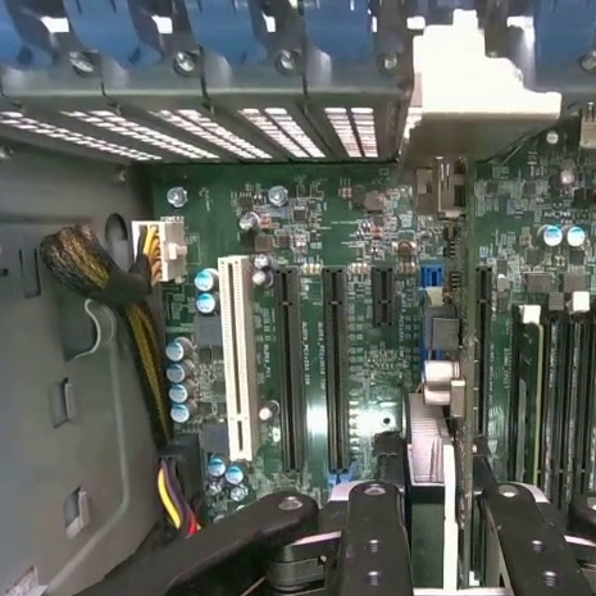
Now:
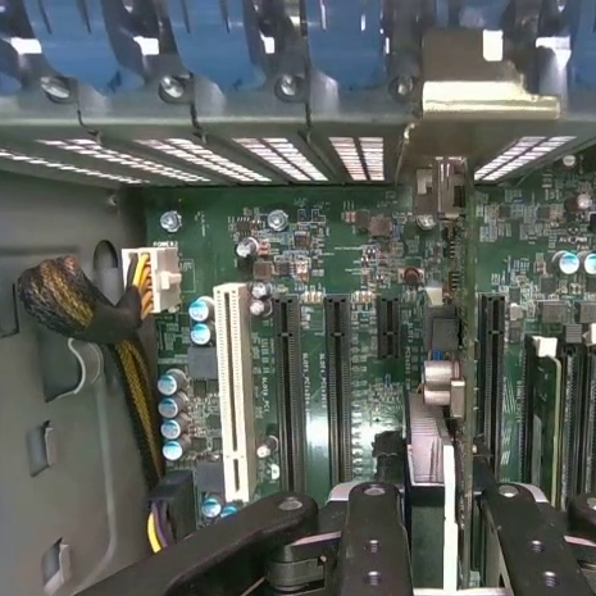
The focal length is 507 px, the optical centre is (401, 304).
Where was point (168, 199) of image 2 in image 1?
[174, 176]
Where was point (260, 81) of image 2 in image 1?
[263, 56]
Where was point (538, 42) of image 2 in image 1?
[509, 22]
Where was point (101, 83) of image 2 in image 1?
[123, 58]
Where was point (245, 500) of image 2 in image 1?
[248, 460]
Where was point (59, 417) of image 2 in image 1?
[77, 375]
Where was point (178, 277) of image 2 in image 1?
[184, 249]
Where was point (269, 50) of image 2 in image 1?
[271, 29]
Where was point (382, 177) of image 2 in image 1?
[376, 153]
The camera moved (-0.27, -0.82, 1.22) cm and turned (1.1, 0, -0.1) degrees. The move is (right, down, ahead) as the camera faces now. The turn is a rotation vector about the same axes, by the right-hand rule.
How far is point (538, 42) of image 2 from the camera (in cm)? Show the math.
Same point in image 1: (509, 22)
Lens distortion: small
With the camera's turn undone = (509, 22) rotated by (-1.1, 0, 0.1) degrees = (508, 35)
Parallax in x = 508 − 538 = -30 px
Pixels from centre = 508 − 401 = 107 px
Depth = (focal length × move right − pixels from centre × move ahead) ÷ parallax = (507 × (-0.27) − 107 × 1.22) ÷ (-30) = (-136.89 − 130.54) ÷ (-30) = -267.43 ÷ (-30) = 8.9 cm
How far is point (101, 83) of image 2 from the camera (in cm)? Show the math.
Same point in image 1: (123, 58)
Lens distortion: small
With the camera's turn undone = (123, 58) rotated by (-1.1, 0, 0.1) degrees = (126, 69)
Parallax in x = 126 − 101 = 25 px
Pixels from centre = 126 − 401 = -275 px
Depth = (focal length × move right − pixels from centre × move ahead) ÷ parallax = (507 × (-0.27) − (-275) × 1.22) ÷ 25 = (-136.89 − (-335.5)) ÷ 25 = 198.61 ÷ 25 = 7.9 cm
